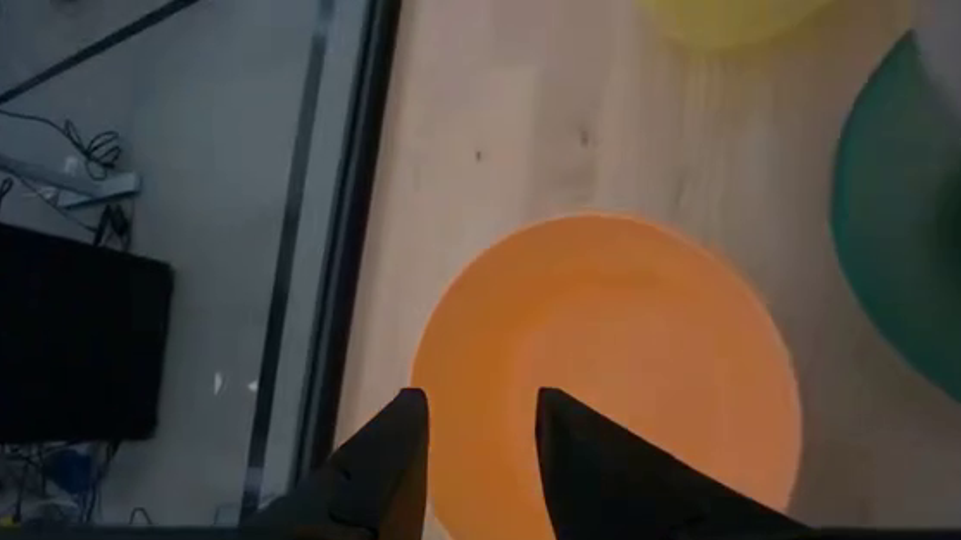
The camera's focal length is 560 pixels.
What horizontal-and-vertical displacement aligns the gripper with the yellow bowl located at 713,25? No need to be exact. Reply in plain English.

It needs 131 mm right and 99 mm up.

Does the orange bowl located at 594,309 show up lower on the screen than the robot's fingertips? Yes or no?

No.

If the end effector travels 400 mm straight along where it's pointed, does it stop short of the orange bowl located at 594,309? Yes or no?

No.

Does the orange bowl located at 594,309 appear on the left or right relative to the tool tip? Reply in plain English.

Right, no doubt.

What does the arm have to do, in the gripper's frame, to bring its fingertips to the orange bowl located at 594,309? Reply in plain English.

You'd move 71 mm right, 42 mm down and 182 mm forward.

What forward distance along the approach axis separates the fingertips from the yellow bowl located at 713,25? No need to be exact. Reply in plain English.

It's 224 mm.

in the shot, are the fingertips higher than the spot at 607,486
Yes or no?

Yes.

